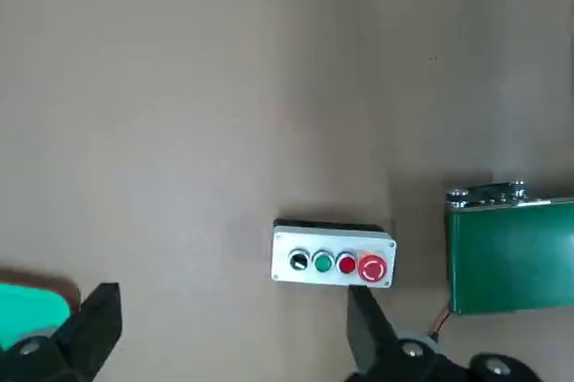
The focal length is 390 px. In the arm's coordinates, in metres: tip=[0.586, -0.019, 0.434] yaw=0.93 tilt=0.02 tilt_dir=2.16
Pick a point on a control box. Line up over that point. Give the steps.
Control box: pixel (334, 261)
Where the gripper would land: (254, 168)
Offset right in the image ≈ 0.111 m
Offset up in the image ≈ -0.122 m
Image right, in the arm's axes = (cos(yaw), sin(yaw)) = (cos(0.93), sin(0.93)) = (0.598, 0.802)
Image up, in the arm's axes = (-sin(yaw), cos(yaw)) = (-0.802, 0.598)
Move = offset right * image right + offset up * image up = 0.111 * (0.598, 0.802) + (-0.122) * (-0.802, 0.598) = (0.164, 0.016) m
Goal = tip + move = (0.586, -0.019) + (0.164, 0.016) = (0.750, -0.003) m
Length of the move = sqrt(0.164^2 + 0.016^2) = 0.165 m
Lined up before moving (within 0.02 m)? 0.165 >= 0.02, so no
